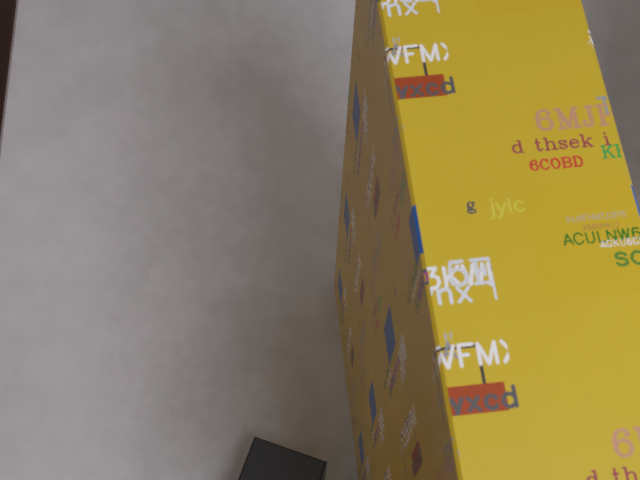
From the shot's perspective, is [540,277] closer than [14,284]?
Yes

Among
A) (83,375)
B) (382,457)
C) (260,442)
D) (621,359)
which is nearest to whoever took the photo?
(621,359)

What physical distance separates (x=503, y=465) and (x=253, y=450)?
0.256 meters

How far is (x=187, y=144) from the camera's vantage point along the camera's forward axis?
0.550m

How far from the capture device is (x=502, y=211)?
22.6 centimetres

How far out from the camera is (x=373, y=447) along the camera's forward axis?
1.246 feet

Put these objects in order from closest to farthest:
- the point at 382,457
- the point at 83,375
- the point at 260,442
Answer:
the point at 382,457, the point at 260,442, the point at 83,375

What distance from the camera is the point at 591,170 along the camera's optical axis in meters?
0.230

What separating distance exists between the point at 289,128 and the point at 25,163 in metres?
0.151

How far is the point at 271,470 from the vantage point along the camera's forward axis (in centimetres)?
43.9

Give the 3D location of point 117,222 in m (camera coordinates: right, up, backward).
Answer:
(-0.112, 0.010, -0.529)

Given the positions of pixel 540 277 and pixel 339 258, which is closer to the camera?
pixel 540 277

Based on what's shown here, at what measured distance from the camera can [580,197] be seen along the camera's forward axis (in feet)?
0.746

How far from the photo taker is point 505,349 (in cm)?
21.1

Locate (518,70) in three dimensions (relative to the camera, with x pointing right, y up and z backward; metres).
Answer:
(0.050, 0.043, -0.242)

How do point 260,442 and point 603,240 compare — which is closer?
point 603,240

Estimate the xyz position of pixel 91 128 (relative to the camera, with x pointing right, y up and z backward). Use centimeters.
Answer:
(-13.2, 6.4, -55.4)

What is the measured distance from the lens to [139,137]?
552 millimetres

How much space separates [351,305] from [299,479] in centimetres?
8.6

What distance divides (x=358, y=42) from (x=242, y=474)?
223 mm

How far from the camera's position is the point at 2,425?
482 mm

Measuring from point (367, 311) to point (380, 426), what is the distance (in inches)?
1.64

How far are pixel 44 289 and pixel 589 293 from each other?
1.185 ft
